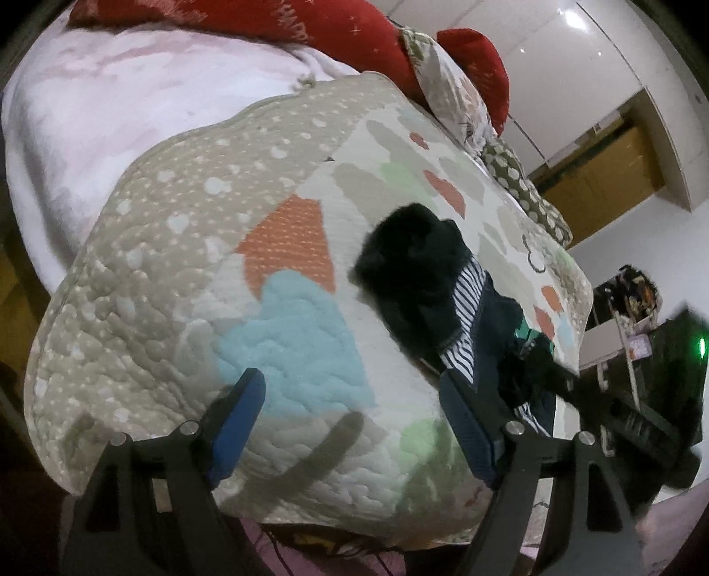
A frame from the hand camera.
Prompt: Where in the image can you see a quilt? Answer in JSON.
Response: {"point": [187, 248]}

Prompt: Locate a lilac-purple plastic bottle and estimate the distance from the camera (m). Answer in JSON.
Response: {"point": null, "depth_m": null}

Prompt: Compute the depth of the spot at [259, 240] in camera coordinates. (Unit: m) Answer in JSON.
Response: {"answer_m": 0.154}

